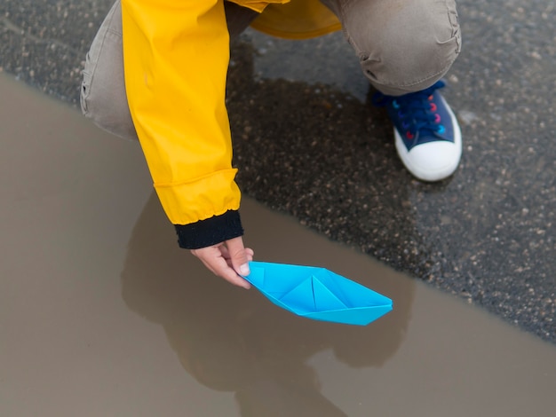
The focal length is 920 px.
Work out how far the blue paper boat located at column 318, row 294 is from the camera's viewpoint. Answer in mm. No need to be exact. Tell me briefly.
Answer: The blue paper boat located at column 318, row 294 sits about 1007 mm away.
Between the navy blue sneaker located at column 424, row 132 and the black knit cuff located at column 210, row 231, how far is it in mm? No need to be exact. Tell me briefly.
Answer: They're about 373 mm apart.
Between the sneaker toe cap located at column 433, row 160 and the blue paper boat located at column 318, row 294, what's the distance in mm? No need to be exact. Tell me briefly.
Answer: 304 mm or so.
In this picture, how far from the camera is the sneaker toe cap in mm? No need to be exact. Tell me briefly.
Answer: I'd say 1210 mm.
How much distance separates the camera from the black knit cuff in mm? No need to be exact. Tell me briefly.
Answer: It's roughly 1016 mm from the lens.
Could you check if the navy blue sneaker is closer to the camera than 970 mm?
Answer: no
Which of the spot at column 502, row 57 and the spot at column 322, row 337 is at the greater distance from the camera? Tell me briefly.
Answer: Probably the spot at column 502, row 57.
Tell me how far into the scene the spot at column 139, row 330 sits, measured from the camera. Answer in mm. No need to be exact. Tell me briefly.
Answer: Close to 1144 mm.
